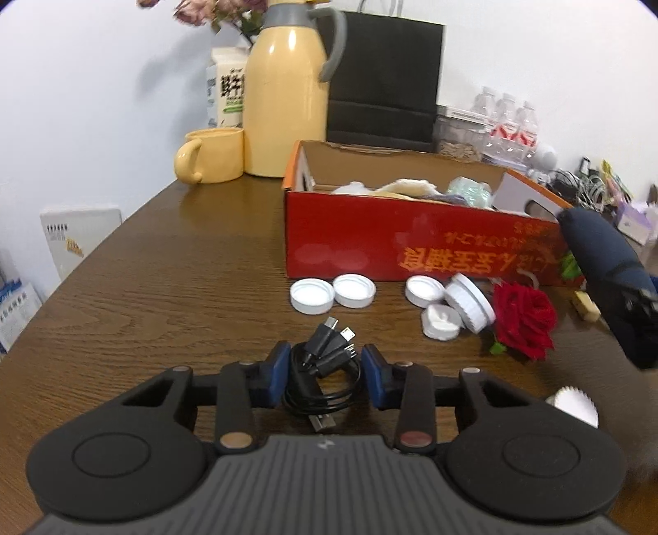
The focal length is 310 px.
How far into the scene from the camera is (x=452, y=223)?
0.212 meters

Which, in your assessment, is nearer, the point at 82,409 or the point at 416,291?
the point at 82,409

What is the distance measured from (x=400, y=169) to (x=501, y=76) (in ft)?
1.652

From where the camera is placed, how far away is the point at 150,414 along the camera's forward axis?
0.202 ft

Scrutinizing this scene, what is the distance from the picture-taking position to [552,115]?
59.6cm

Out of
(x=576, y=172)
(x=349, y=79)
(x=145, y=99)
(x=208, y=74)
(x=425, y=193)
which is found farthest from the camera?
(x=576, y=172)

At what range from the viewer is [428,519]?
3.7cm

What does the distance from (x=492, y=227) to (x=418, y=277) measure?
0.073m

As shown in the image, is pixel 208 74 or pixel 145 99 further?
pixel 145 99

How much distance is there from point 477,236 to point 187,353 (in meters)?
0.223

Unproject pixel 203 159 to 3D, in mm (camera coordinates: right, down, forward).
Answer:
(-187, -175, 416)

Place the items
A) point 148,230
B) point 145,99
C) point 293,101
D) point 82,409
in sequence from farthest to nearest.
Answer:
1. point 145,99
2. point 293,101
3. point 148,230
4. point 82,409

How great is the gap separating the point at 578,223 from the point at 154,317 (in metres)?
0.317

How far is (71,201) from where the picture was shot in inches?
28.49

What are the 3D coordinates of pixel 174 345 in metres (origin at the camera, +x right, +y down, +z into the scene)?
(-0.097, 0.044, 0.174)

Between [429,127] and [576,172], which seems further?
[576,172]

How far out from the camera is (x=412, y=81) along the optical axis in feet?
1.644

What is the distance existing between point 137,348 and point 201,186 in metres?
0.330

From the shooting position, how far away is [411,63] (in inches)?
18.91

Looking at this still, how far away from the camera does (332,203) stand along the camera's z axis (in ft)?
0.658

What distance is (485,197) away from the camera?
31.5 cm

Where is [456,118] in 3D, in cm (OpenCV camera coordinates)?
(25.1, -30.5, 50.5)

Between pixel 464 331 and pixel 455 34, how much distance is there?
2.352ft
